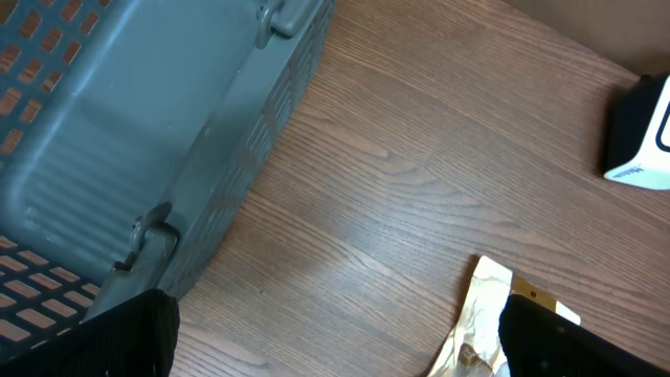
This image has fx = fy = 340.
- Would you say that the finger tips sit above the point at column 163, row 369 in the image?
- yes
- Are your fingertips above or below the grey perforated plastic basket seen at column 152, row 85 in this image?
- below
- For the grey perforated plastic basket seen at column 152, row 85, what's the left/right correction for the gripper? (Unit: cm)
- 21.3 cm to the left
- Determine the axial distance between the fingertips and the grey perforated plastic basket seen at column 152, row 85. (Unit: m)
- 0.334 m
